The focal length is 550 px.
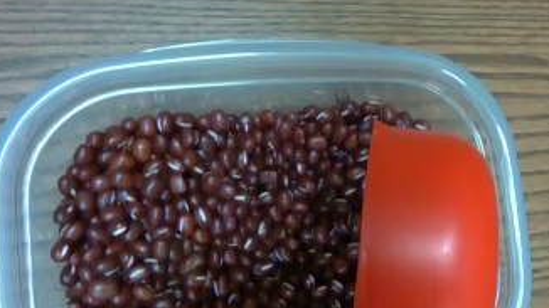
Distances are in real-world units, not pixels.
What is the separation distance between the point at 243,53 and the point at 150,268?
76mm

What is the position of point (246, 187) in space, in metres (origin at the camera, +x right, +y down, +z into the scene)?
(-0.009, 0.012, 0.193)

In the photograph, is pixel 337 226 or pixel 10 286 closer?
pixel 10 286

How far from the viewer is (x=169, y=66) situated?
0.536 feet

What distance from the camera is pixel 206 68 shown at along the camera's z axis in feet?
0.54

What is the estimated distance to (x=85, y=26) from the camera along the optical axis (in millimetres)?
236

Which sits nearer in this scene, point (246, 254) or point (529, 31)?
point (246, 254)

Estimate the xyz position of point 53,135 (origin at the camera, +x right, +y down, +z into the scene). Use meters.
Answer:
(-0.061, -0.005, 0.166)

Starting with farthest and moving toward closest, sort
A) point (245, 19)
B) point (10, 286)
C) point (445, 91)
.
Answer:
point (245, 19) > point (445, 91) > point (10, 286)

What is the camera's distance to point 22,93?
23.1cm

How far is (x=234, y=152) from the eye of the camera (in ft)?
0.64

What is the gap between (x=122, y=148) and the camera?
0.19m

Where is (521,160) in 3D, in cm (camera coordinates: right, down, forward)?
(12.0, 0.3, 25.0)

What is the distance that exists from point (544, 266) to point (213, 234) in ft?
0.53

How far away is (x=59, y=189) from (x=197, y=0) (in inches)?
4.05

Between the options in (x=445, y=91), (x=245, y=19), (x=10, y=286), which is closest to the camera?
(x=10, y=286)

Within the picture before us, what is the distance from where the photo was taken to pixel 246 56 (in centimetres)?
16.5

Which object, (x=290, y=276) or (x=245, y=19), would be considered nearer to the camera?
(x=290, y=276)

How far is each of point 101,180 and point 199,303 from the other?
5.0 cm

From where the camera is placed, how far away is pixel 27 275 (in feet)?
0.53

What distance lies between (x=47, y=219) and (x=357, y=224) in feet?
0.33

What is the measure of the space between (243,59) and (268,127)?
1.49 inches

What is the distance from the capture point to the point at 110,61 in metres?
0.16
